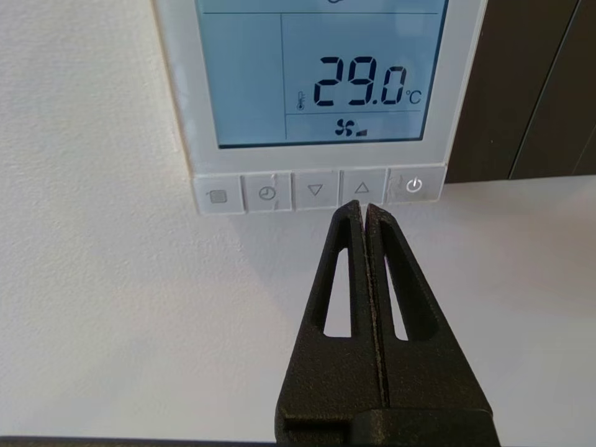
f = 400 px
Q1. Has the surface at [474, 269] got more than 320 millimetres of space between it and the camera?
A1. nope

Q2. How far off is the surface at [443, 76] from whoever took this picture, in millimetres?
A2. 120 millimetres

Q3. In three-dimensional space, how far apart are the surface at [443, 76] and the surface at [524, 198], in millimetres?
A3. 86 millimetres

